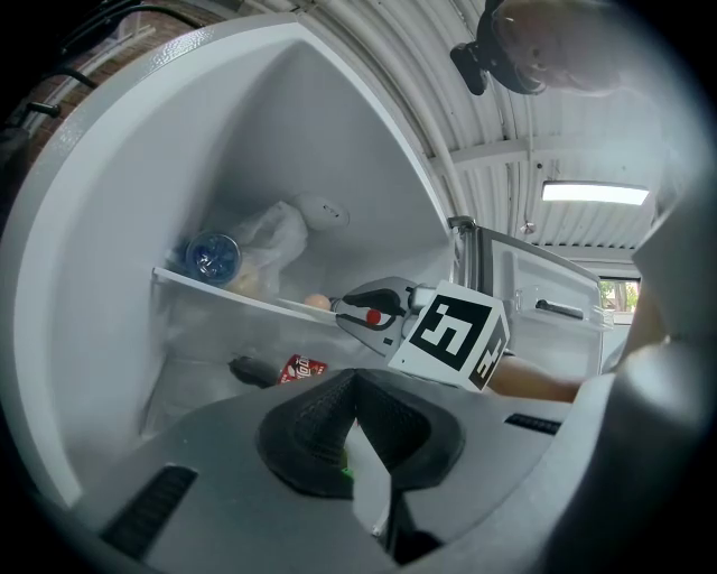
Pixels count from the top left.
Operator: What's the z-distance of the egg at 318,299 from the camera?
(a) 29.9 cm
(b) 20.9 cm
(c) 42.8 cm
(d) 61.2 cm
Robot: (a) 29.9 cm
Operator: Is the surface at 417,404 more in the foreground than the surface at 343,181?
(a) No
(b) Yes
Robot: (b) Yes
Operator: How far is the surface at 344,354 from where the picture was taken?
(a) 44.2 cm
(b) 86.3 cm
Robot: (a) 44.2 cm
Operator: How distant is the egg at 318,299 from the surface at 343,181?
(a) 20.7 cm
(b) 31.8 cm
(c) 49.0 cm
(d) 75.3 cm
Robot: (a) 20.7 cm
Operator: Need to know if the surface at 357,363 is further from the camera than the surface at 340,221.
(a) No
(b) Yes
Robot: (b) Yes
